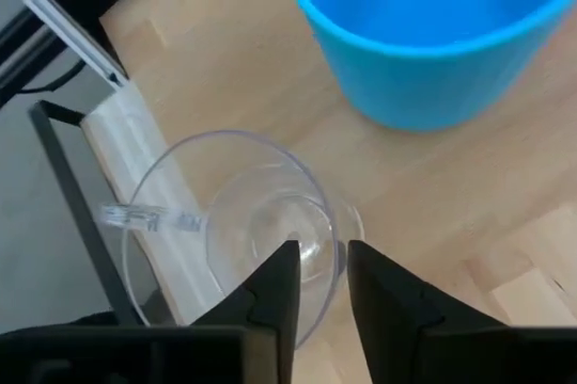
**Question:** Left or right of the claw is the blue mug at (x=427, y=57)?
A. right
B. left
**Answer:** A. right

